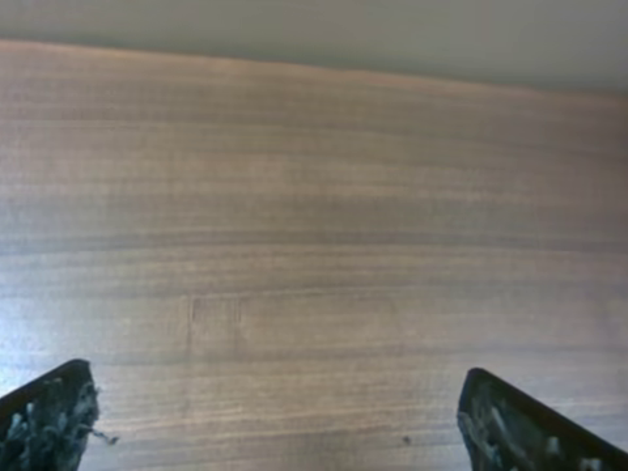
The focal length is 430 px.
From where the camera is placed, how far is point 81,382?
3.37 inches

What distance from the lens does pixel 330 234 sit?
1.283 ft

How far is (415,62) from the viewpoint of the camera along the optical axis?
519mm

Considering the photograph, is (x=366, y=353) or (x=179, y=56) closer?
(x=366, y=353)

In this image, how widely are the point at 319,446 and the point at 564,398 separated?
0.214m

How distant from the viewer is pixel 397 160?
45.3 centimetres

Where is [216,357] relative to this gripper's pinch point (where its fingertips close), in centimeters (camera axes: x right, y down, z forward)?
(-6.6, 5.9, 22.2)

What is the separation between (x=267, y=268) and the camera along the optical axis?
36.1 cm

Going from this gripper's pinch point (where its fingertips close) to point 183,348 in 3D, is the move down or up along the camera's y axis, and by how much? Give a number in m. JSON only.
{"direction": "down", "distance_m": 0.052}

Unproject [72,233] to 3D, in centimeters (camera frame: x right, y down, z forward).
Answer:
(-20.0, -0.2, 33.6)

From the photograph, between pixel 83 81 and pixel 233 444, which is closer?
pixel 233 444

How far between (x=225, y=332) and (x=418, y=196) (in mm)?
234

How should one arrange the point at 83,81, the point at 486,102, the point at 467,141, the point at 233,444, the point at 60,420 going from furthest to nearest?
the point at 486,102, the point at 467,141, the point at 83,81, the point at 233,444, the point at 60,420

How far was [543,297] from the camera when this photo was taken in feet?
1.345

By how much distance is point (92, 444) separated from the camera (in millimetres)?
271

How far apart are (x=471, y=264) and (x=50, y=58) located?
471 mm

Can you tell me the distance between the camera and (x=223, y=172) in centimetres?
39.8

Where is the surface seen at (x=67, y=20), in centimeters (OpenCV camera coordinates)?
(-25.3, -22.1, 41.5)

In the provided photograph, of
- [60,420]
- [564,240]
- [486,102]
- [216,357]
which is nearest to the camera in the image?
[60,420]

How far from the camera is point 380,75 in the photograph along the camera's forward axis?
0.513 m

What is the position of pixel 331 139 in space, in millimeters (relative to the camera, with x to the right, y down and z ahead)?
(18, -101, 447)

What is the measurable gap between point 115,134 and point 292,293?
22.8cm

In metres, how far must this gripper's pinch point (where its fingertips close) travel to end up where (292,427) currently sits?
0.236

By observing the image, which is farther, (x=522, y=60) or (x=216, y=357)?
(x=522, y=60)

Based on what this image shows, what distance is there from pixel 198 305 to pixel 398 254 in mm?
185

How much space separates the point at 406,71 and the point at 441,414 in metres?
0.389

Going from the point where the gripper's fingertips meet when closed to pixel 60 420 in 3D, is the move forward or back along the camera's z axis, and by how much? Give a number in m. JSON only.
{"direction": "back", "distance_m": 0.017}
